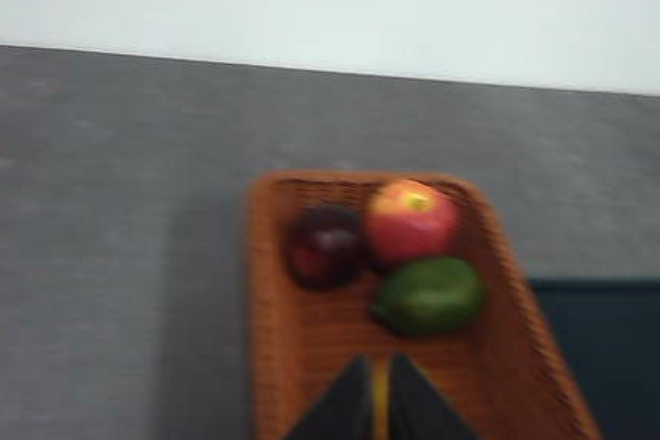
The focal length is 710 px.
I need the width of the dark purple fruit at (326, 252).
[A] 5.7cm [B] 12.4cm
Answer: [A] 5.7cm
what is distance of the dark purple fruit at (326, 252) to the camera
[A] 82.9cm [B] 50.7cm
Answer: [B] 50.7cm
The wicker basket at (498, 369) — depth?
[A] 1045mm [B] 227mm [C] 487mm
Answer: [C] 487mm
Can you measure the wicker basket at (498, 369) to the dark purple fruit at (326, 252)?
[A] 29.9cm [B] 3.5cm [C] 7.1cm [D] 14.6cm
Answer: [D] 14.6cm
